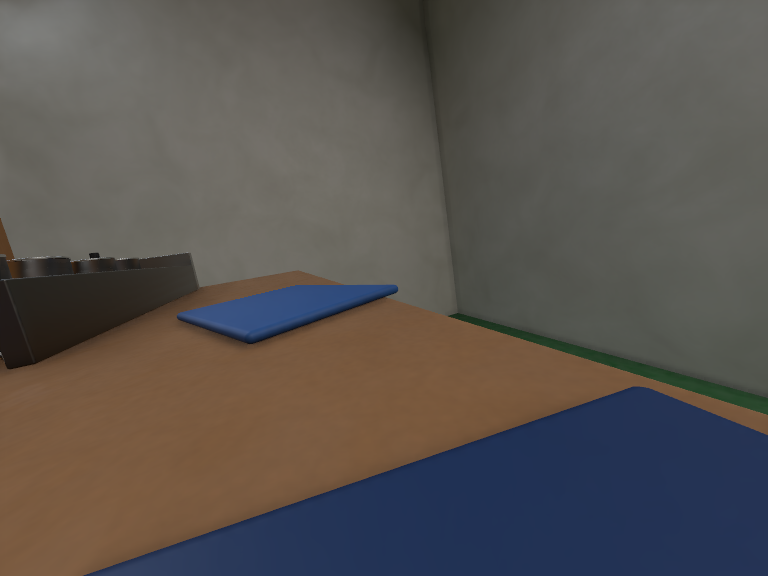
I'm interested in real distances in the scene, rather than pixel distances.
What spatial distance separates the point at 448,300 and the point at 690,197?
1.830m

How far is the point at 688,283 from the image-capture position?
1.263m

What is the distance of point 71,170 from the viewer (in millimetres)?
1725

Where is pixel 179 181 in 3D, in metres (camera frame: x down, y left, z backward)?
(-0.710, 1.364, -1.931)

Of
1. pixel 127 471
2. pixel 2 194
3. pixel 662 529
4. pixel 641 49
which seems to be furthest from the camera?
pixel 2 194

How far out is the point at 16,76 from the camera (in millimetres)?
1605

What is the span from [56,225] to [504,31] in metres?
2.982

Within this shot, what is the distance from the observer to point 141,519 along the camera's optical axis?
0.077 m

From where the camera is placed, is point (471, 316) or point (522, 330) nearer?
point (522, 330)

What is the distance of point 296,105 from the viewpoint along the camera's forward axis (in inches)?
85.14

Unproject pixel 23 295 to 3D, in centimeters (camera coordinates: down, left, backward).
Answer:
(0.7, 33.5, -26.9)

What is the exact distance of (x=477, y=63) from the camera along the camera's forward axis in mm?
2067

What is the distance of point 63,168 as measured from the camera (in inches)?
67.36

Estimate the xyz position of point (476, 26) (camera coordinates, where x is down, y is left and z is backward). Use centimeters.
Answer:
(-181.7, -64.3, -201.2)

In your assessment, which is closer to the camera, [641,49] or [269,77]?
[641,49]

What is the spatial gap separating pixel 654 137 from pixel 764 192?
17.10 inches

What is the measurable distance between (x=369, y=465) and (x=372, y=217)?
8.117ft

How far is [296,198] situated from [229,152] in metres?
0.524

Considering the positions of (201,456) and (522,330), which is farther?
(522,330)

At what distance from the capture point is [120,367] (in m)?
0.216

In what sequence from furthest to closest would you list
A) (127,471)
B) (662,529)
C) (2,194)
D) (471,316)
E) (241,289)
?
(471,316) > (2,194) > (241,289) > (127,471) > (662,529)

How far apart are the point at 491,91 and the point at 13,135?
9.482 ft

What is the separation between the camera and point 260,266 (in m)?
2.168
